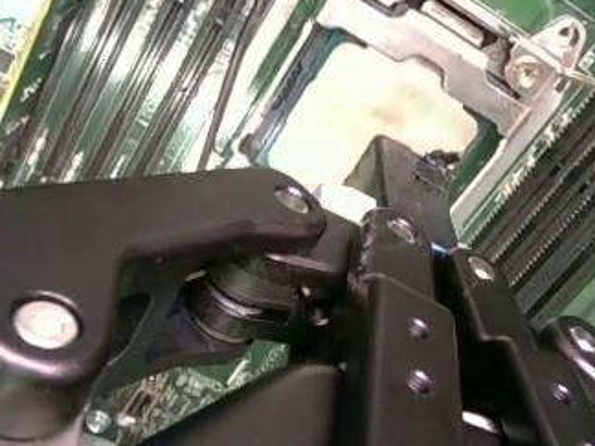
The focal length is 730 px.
Operator: How far from the camera would you say the point at (401, 435) is (inches)? No need to be exact.
Robot: About 3 inches.
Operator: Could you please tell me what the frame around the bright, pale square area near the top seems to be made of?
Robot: Silvery metal.
Operator: From the camera, how far is the chip seen at (351, 112) (inches)? No need to be exact.
Robot: About 7 inches.
Operator: I'd like the distance from the camera to the point at (421, 325). Use inches. No need to be exact.
Robot: About 4 inches.
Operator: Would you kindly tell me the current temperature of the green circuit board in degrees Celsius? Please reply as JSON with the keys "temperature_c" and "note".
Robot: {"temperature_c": null, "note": "The photo can't show the board's temperature, so I can't tell."}
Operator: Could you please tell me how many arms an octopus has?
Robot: Eight arms.
Operator: Can you estimate how far the chip seen at (351, 112) is from the point at (11, 307) (inches)? No need to be exact.
Robot: About 5 inches.
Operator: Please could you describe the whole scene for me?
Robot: This is a close-up of black, jointed gripper parts with shiny metal fasteners reaching over a green circuit board. Beyond them is a bright, pale square area in a metal frame, with rows of long, dark slots on either side.
